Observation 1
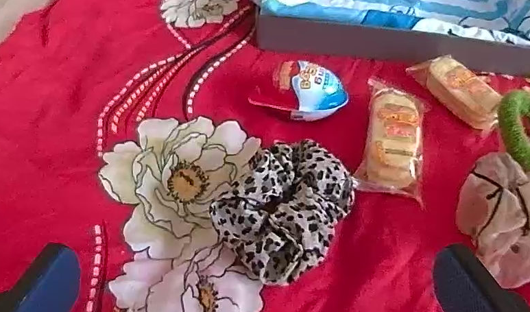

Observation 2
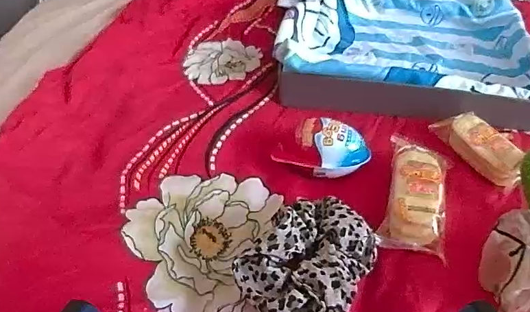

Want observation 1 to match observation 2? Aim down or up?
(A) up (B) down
A
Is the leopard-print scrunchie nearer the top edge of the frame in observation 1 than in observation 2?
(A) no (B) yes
B
